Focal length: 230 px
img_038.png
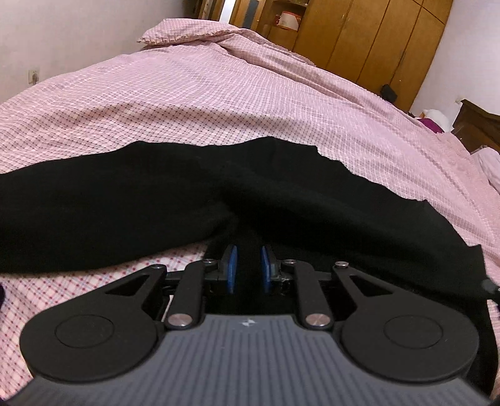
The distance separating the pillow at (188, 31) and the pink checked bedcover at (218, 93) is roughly 0.585 m.
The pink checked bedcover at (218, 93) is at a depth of 0.413 m.
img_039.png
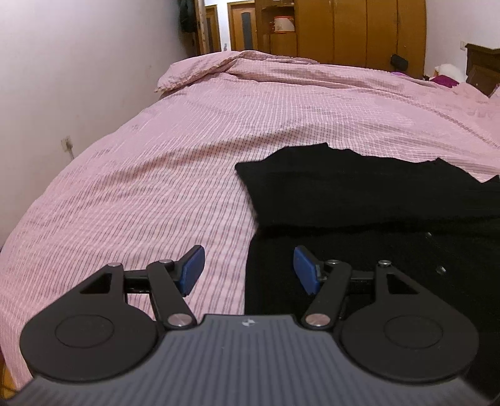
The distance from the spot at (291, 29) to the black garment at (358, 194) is 2.839 m.
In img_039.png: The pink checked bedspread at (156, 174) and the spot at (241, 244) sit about 0.212 m from each other.
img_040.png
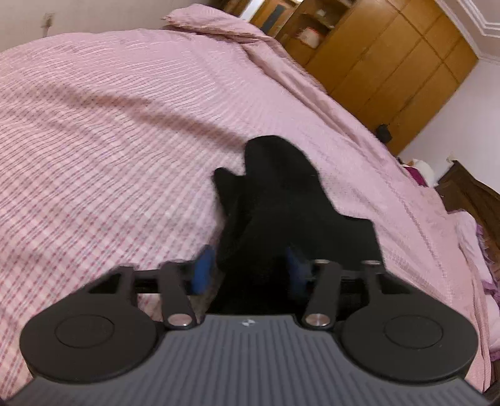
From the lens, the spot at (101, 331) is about 0.048 m away.
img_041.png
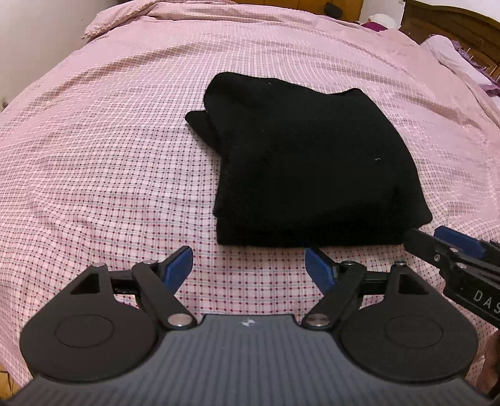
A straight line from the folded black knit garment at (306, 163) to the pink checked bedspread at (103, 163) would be 0.223 m long.
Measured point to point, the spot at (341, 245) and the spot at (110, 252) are 0.195 m apart.
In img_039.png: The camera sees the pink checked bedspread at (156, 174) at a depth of 0.372 m.
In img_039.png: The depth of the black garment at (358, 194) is 0.298 m.
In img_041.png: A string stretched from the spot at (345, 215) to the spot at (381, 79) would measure 0.523 m.
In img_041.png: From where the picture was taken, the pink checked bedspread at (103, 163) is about 0.234 m away.
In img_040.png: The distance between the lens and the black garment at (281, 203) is 0.182 m.
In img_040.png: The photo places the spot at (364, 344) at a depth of 0.047 m.
